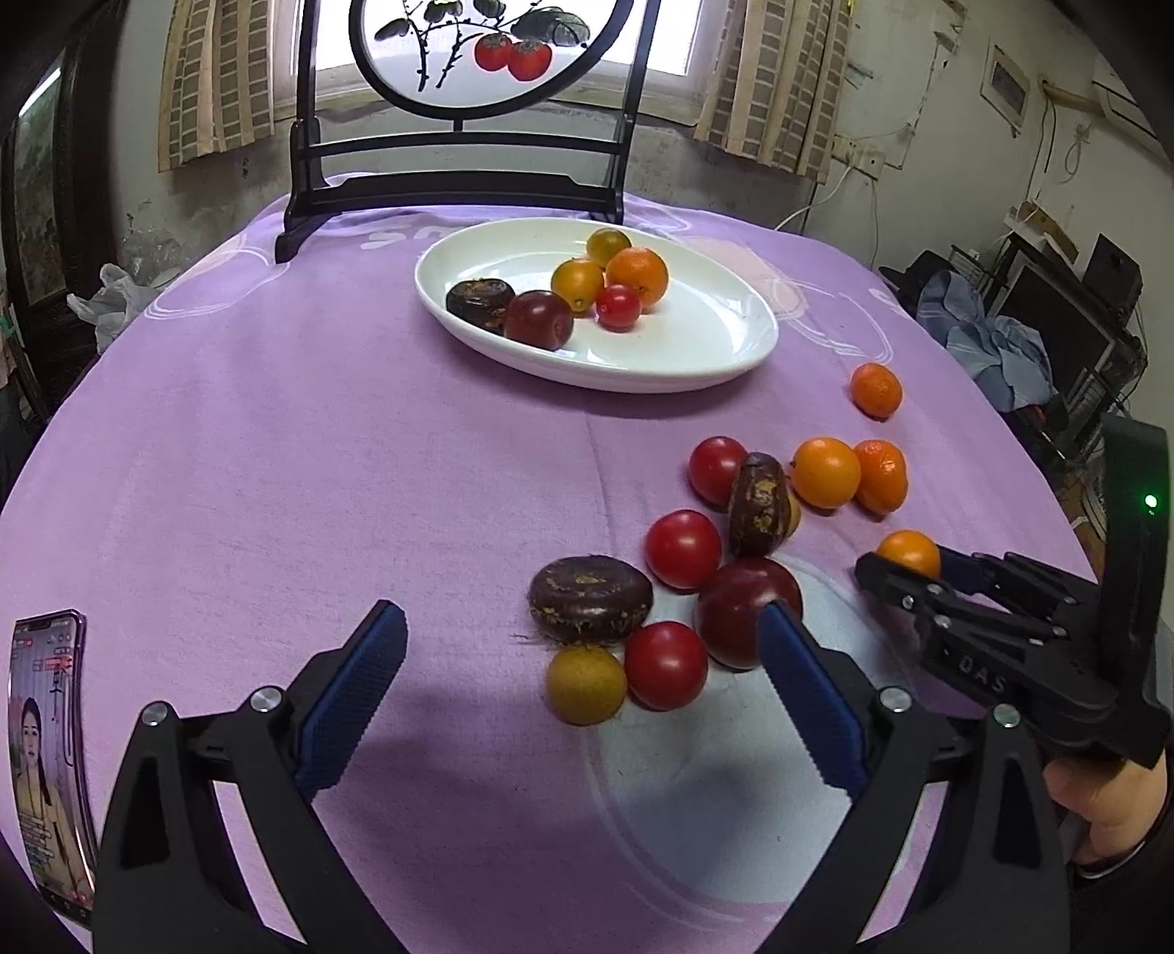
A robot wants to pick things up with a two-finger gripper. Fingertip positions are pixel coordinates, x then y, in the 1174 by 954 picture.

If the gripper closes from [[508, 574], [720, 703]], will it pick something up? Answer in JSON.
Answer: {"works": true}

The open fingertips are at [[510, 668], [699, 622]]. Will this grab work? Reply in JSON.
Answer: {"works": true}

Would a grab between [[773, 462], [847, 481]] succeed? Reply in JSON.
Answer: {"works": true}

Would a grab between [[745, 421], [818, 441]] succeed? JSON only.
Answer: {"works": false, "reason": "misses"}

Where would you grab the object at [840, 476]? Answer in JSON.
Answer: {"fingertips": [[773, 449], [857, 521]]}

